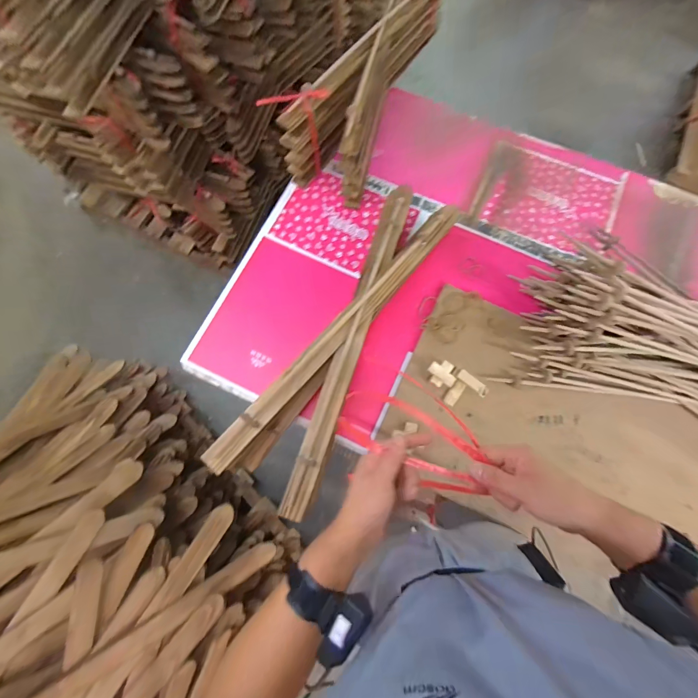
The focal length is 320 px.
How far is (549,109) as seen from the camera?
1523 mm

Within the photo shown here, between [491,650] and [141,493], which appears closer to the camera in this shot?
[491,650]

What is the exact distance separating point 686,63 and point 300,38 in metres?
2.121

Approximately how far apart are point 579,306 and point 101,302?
182.2 cm

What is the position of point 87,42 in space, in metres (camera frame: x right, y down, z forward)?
(-0.546, -0.639, 0.675)

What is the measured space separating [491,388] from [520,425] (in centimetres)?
11.0

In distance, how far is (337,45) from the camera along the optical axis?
47.59 inches

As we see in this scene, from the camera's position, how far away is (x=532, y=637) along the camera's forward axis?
0.276 meters

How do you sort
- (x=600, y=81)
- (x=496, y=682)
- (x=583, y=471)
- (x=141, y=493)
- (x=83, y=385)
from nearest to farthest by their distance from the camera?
(x=496, y=682)
(x=583, y=471)
(x=141, y=493)
(x=83, y=385)
(x=600, y=81)

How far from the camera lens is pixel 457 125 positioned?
0.936 m

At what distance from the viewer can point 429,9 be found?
91.8 centimetres

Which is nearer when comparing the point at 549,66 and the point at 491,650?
the point at 491,650

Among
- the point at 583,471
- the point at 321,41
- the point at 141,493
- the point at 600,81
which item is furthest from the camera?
the point at 600,81

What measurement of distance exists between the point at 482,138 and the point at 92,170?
1.456 m

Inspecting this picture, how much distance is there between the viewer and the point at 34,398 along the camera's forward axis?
0.998 meters

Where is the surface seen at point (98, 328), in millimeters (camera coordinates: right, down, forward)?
(-1159, -96, 1494)

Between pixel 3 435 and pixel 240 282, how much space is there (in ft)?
2.784

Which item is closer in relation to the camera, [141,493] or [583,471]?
[583,471]

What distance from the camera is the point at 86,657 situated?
2.200 feet

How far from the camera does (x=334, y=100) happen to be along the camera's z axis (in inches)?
32.36

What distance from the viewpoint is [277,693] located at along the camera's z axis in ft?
1.041

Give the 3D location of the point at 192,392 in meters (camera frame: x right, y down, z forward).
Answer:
(-0.673, 0.189, 1.392)

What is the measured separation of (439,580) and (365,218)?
840 millimetres
